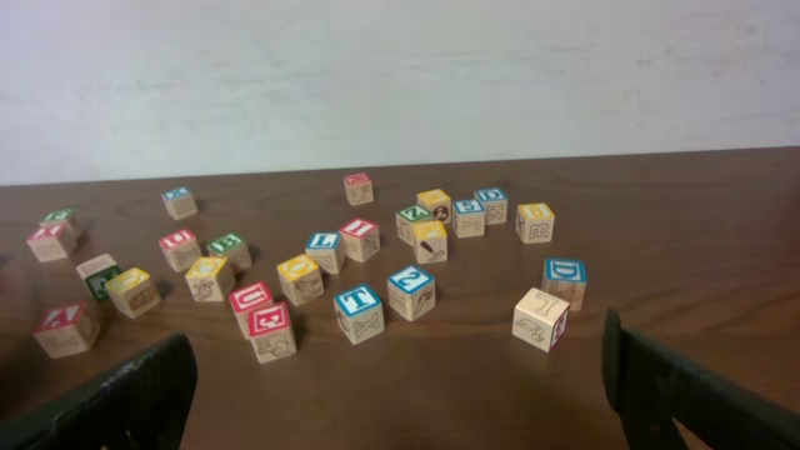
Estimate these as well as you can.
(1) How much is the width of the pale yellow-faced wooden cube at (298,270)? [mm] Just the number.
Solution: 36
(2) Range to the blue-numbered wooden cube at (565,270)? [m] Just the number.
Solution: 0.335
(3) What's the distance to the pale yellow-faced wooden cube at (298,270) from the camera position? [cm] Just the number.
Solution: 36.1
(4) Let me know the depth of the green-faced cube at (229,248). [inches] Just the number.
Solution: 15.9
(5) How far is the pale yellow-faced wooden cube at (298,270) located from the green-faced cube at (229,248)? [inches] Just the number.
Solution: 3.6
